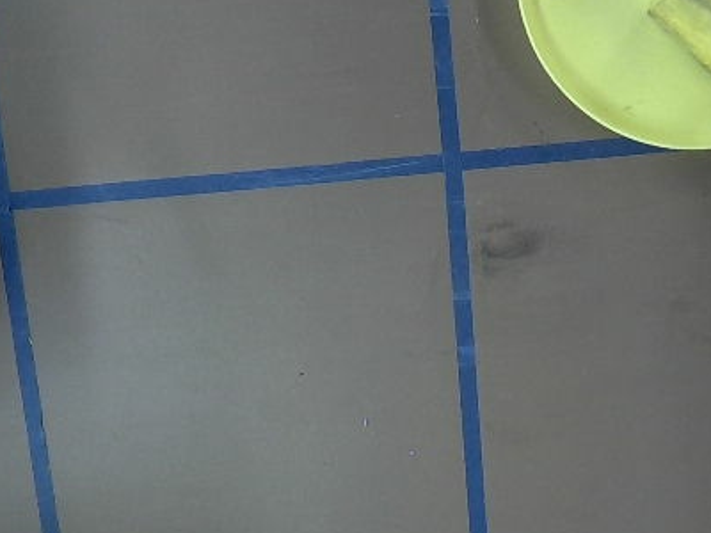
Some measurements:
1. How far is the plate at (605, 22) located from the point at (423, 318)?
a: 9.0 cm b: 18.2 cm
b: 18.2 cm
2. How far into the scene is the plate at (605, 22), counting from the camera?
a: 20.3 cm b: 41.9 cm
b: 41.9 cm
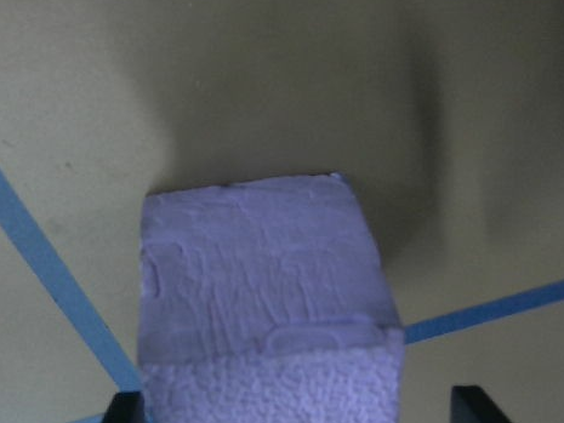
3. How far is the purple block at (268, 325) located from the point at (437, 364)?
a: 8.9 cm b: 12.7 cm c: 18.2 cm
b: 12.7 cm
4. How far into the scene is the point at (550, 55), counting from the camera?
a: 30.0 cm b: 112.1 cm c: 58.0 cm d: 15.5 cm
d: 15.5 cm
